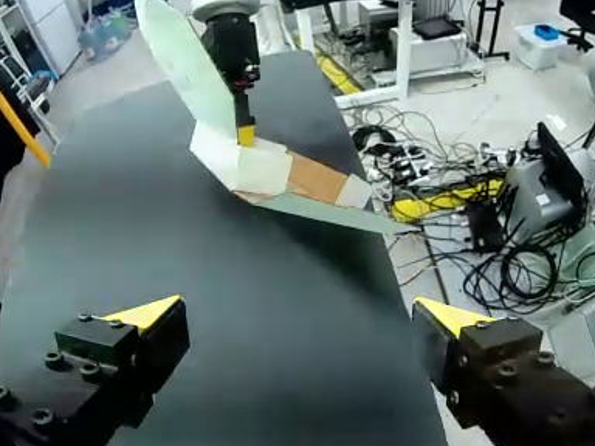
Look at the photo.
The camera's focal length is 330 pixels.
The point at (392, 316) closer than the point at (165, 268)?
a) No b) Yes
b)

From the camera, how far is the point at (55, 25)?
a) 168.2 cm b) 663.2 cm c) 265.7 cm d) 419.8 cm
c)

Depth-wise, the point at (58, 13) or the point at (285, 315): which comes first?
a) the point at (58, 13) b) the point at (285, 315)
b)

